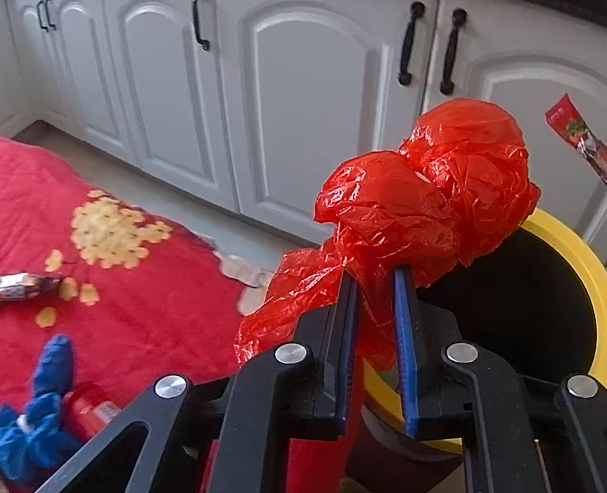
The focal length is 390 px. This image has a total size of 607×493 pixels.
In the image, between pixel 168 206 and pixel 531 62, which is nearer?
pixel 531 62

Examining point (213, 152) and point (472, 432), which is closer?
point (472, 432)

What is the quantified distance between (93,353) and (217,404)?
0.182 m

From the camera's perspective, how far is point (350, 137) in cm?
62.8

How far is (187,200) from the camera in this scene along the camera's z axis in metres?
1.105

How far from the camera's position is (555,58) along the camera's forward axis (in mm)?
366

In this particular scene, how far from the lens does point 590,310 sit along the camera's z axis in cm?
28.9

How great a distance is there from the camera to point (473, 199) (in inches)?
4.44

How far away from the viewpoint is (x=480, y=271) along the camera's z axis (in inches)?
16.47

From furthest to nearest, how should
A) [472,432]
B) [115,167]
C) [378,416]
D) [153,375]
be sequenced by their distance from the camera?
[115,167] > [378,416] > [153,375] > [472,432]

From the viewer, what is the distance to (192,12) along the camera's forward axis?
1.909 ft

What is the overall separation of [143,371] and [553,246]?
380 millimetres

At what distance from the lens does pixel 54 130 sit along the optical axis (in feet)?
4.522

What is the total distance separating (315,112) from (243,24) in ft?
0.663

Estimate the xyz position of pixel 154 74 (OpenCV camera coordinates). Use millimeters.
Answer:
(-357, -373, 779)

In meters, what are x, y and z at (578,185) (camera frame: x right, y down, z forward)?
(0.405, -0.079, 0.465)

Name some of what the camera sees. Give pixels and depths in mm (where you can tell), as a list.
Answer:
- dark wrapper (17, 288)
- crumpled red bag (429, 191): 111 mm

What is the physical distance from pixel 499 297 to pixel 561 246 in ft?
0.363
